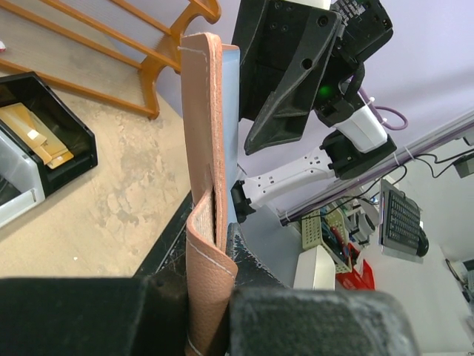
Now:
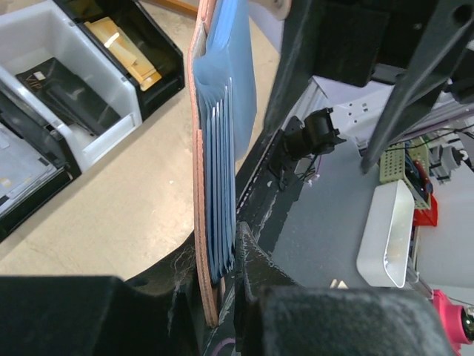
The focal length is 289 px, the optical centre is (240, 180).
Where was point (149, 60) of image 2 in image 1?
[61, 141]
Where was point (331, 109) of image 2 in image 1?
[243, 181]
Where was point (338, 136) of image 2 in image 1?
[250, 205]
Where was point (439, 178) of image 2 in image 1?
[360, 243]
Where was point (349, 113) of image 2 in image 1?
[259, 185]
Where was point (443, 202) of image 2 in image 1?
[376, 268]
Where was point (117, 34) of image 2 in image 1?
[28, 118]
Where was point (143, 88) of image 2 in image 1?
[51, 166]
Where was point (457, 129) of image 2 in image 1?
[355, 196]
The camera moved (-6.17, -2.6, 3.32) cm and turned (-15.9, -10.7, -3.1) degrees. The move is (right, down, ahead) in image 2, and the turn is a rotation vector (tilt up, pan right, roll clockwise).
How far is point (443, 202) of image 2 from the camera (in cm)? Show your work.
Same point in image 1: (376, 268)
Lens distortion: small
Without the rotation = (376, 268) rotated by (15.9, 10.7, 3.1) degrees = (437, 199)
Disparity in x = 437 − 443 = -6 px, too small to triangulate
Depth ≈ 310.3 cm
